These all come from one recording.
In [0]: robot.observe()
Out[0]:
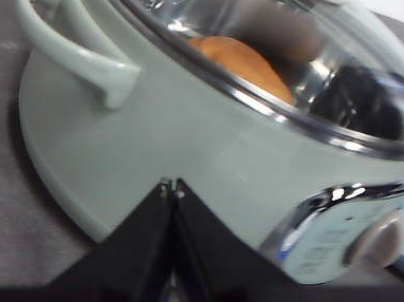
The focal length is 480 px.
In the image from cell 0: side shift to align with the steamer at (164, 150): left 0.3 cm
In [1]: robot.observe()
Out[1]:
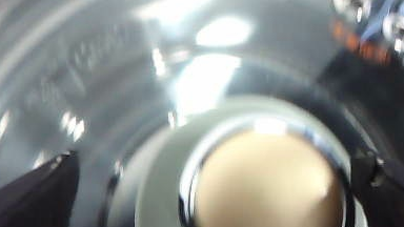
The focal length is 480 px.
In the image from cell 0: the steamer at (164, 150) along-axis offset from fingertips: 8.0 cm
